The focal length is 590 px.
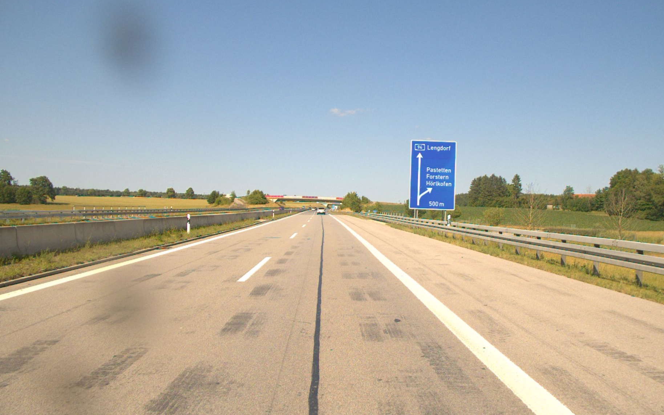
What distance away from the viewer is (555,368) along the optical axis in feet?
19.1

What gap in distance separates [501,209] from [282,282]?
2754 inches

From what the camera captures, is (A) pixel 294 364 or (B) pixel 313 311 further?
(B) pixel 313 311

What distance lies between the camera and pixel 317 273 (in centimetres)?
1403

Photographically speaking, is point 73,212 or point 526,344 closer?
point 526,344

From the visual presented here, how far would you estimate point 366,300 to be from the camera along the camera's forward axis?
32.8 feet

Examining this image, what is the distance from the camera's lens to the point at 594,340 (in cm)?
707

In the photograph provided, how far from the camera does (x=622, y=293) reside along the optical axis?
11.0m

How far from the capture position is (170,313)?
8.78 meters

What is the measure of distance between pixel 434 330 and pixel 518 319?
1.51 meters

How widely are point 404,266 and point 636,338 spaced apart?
9.06 metres

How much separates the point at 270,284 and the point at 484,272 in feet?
18.5

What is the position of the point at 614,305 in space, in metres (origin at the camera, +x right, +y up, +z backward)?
(4.64, -1.54, -9.55)

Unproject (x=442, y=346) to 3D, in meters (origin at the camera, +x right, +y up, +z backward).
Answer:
(1.28, -1.53, -6.76)

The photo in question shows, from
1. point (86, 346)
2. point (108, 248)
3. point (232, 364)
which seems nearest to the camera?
point (232, 364)

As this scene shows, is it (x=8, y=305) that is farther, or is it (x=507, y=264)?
(x=507, y=264)

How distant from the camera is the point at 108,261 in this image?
17420 millimetres

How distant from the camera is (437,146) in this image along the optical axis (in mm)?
49931

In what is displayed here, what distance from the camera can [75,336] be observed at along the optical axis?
7264 mm

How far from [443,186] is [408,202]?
10.8 feet

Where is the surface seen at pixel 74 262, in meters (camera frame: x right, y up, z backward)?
(-6.77, -1.39, -15.55)

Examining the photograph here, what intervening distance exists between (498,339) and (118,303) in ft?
19.9

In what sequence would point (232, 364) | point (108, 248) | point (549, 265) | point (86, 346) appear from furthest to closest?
point (108, 248) → point (549, 265) → point (86, 346) → point (232, 364)
